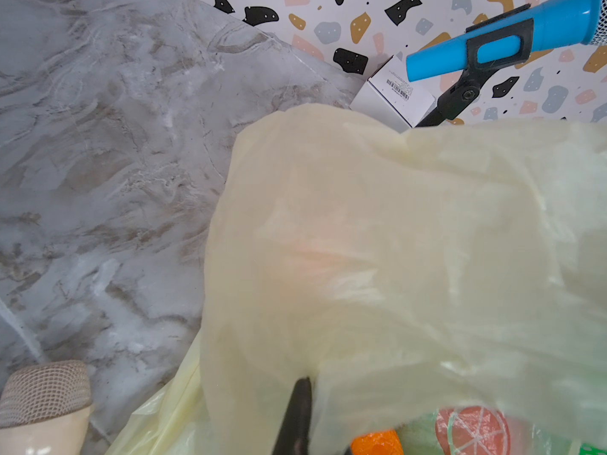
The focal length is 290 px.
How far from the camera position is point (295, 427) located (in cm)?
6.7

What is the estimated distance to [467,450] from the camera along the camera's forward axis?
7.87 inches

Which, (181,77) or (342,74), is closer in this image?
(181,77)

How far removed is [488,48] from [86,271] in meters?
0.38

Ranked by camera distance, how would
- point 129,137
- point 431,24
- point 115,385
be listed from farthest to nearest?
point 431,24, point 129,137, point 115,385

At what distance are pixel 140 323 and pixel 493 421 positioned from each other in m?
0.29

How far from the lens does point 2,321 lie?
0.22m

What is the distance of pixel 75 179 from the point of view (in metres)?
0.27

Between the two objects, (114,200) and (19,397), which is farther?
(114,200)

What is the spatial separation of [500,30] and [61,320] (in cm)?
40.7

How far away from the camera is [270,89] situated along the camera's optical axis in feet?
1.27

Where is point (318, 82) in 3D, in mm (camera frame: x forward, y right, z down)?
(428, 23, -200)

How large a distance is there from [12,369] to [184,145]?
0.22 m

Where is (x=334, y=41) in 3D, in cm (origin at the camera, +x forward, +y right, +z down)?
(44.5, 4.8, -26.6)

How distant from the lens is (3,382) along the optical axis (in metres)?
0.21

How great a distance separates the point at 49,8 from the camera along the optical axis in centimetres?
31.2

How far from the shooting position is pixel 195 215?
29.6 cm

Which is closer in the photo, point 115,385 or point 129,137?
point 115,385

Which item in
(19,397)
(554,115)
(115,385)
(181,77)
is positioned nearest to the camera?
(19,397)

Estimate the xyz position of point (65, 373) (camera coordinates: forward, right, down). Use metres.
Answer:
(0.192, -0.156, 0.090)

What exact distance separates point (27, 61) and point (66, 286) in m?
0.21

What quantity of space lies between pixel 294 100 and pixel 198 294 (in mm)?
269

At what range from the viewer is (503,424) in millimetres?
198
